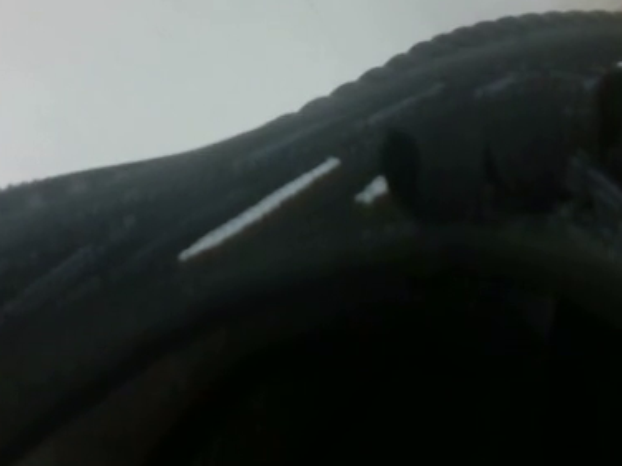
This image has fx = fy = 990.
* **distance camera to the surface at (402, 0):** 14.4 inches
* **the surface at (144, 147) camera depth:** 14.3 inches
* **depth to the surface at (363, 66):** 14.3 inches
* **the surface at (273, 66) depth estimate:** 14.3 inches
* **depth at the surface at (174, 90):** 14.3 inches
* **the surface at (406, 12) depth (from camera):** 14.3 inches
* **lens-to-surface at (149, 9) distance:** 14.4 inches
